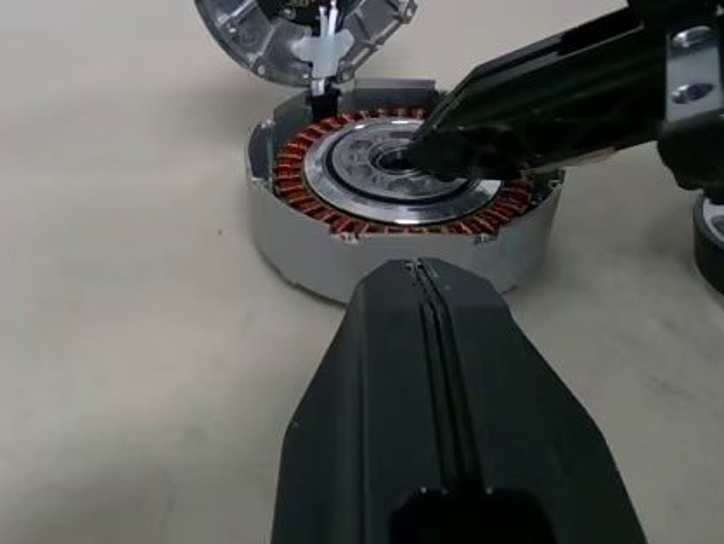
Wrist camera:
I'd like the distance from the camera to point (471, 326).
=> 8 centimetres.
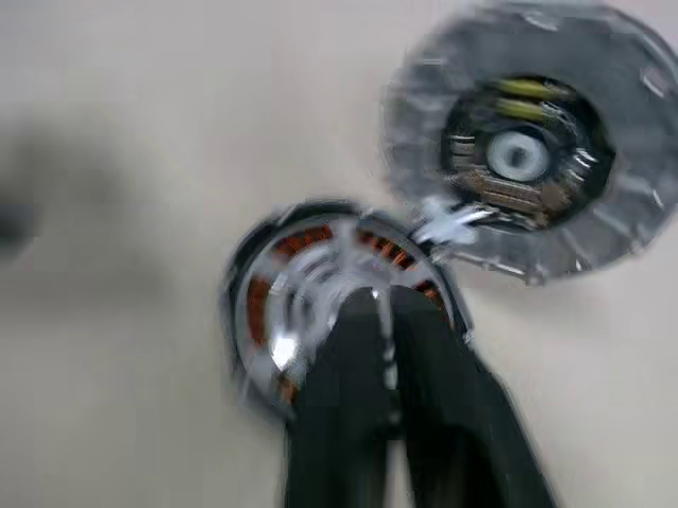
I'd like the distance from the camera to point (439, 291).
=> 15 centimetres.
